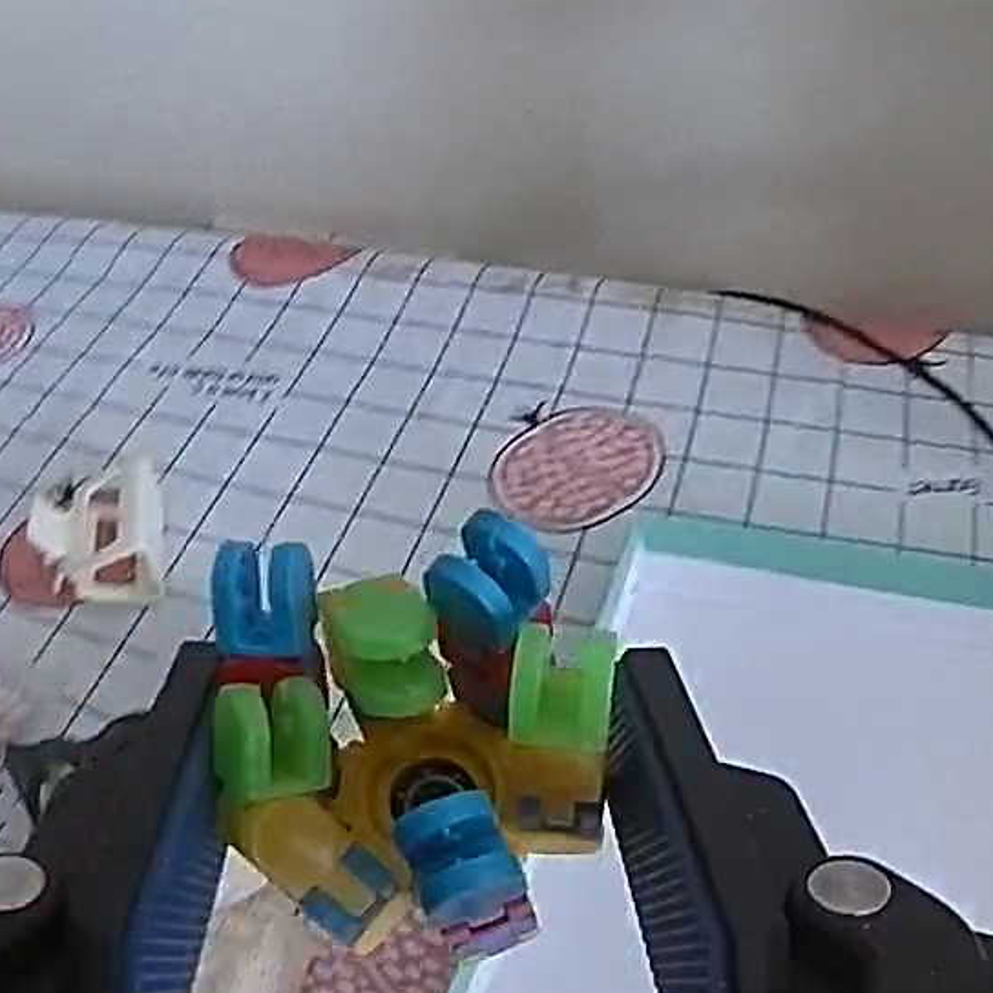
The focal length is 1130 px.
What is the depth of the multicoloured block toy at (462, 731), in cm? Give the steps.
Actual size ~ 3.7 cm
Edge pixels: (212, 731), (608, 731)
Size in pixels = 608 - 212 = 396 px
Depth = focal length * actual size / size in pixels = 1130 * 3.7 / 396 = 10.6 cm
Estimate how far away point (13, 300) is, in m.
0.58
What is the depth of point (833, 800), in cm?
30.3
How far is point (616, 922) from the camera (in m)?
0.29
